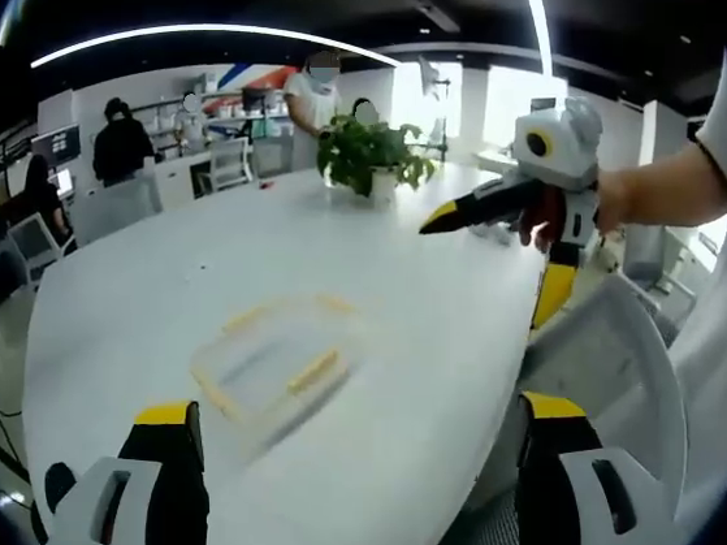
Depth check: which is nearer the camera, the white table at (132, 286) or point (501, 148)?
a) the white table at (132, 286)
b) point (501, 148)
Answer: a
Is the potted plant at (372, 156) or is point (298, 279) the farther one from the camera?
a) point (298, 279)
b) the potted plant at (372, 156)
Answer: b
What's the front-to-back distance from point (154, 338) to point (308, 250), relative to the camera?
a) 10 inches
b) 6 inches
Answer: a
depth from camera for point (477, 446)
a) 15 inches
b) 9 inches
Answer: b
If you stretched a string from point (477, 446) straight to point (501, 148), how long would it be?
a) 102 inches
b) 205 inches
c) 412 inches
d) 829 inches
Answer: b
